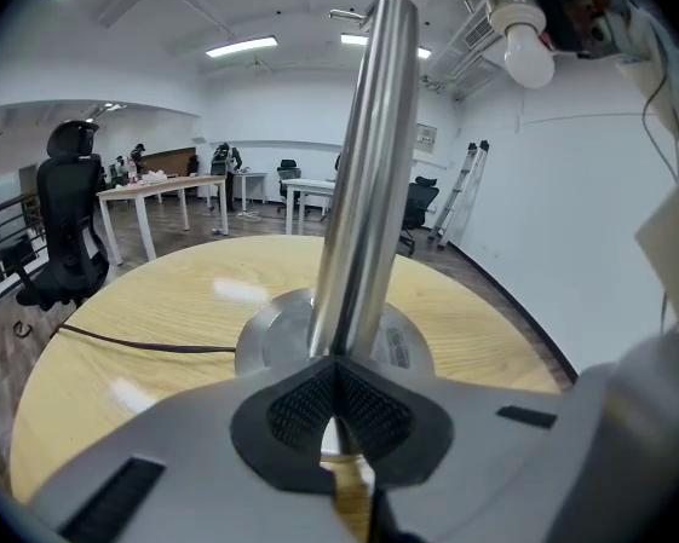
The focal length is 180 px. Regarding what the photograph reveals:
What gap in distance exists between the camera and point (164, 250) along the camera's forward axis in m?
1.547

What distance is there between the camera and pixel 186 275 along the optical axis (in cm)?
22.0

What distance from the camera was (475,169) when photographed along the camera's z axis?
2.307 meters

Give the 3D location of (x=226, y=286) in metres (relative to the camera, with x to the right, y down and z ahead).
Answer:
(-0.150, 0.020, 0.221)

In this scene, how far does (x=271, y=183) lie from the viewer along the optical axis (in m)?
3.694

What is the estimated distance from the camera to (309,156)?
340.7 cm

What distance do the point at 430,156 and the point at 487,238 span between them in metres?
2.120

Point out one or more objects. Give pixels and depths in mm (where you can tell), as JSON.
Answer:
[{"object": "white bulb", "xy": [528, 58]}, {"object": "upright post", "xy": [360, 195], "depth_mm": 81}]

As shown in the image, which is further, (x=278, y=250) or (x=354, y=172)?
(x=278, y=250)

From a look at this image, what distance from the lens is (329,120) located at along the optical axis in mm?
2997

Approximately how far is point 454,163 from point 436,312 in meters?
4.182

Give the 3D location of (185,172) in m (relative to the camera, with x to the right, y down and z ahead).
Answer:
(-4.108, -2.639, 3.607)

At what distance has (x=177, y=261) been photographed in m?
0.240

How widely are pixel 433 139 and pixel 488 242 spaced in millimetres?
2398

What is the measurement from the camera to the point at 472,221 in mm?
2570

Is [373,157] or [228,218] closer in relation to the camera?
[373,157]

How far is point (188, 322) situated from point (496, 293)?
2729 millimetres

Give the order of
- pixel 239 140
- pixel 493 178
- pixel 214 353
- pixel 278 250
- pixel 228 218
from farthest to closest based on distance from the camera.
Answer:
pixel 239 140, pixel 228 218, pixel 493 178, pixel 278 250, pixel 214 353
